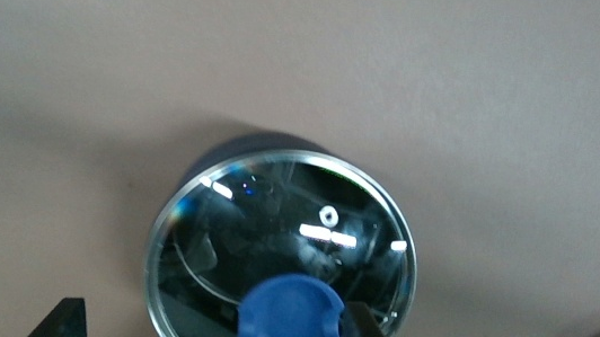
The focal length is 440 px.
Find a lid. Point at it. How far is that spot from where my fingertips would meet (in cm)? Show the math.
Where the fingertips would meet: pixel (215, 326), depth ≈ 16.4 cm
Lid: pixel (265, 213), depth ≈ 29.1 cm
Ahead = object depth − fingertip depth = 29.1 − 16.4 = 12.7 cm
Right of the fingertips ≈ 2.6 cm
Down from the fingertips ≈ -2.8 cm
Straight-line distance = √(ahead² + right² + down²) = √(12.7² + 2.6² + (-2.8)²) = 13.3 cm
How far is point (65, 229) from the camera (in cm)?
35.0
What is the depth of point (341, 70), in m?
0.328
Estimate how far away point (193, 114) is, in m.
0.332
